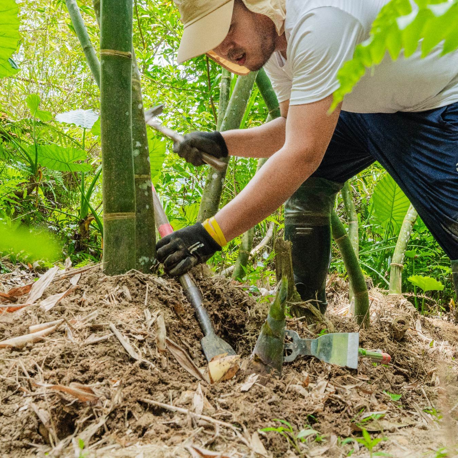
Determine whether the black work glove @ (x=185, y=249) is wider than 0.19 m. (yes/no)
no
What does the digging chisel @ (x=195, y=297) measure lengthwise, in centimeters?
Looks like 41 cm.
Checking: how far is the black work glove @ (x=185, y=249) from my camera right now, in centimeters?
Looks like 130 cm.
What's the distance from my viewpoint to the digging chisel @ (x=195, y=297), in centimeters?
The depth is 131 cm.
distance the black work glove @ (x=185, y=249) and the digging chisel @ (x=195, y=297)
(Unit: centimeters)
~11 cm
